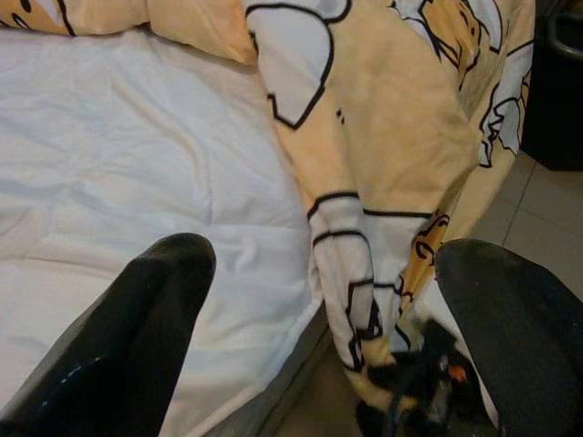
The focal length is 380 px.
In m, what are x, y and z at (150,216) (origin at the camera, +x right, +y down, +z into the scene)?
(-0.104, -0.001, 0.275)

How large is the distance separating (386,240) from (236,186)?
0.497ft

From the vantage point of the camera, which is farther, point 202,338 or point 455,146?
point 455,146

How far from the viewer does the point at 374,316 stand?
33.6 centimetres

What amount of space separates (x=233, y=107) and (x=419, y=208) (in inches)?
8.16

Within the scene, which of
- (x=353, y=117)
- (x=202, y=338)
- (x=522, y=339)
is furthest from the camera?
(x=353, y=117)

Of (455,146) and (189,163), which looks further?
(455,146)

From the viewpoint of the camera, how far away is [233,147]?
32.3cm

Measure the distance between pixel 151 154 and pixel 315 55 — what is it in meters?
0.163

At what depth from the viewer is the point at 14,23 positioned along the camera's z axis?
38.7 centimetres

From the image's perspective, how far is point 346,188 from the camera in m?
0.321

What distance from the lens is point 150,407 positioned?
6.9 centimetres

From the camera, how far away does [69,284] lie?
24.0 centimetres

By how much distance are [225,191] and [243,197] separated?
1.6 cm

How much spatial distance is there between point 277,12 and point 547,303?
32.8 centimetres

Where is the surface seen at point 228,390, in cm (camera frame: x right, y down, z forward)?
(-4.0, 11.1, 23.9)

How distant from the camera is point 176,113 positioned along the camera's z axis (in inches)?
13.16

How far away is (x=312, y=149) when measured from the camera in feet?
1.025

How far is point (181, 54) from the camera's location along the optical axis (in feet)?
1.239

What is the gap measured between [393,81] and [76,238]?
1.001 feet

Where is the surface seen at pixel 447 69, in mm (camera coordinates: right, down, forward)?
(186, -178, 440)

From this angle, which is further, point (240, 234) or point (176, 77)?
point (176, 77)

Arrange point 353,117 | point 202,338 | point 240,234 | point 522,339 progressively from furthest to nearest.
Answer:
point 353,117 > point 240,234 > point 202,338 > point 522,339
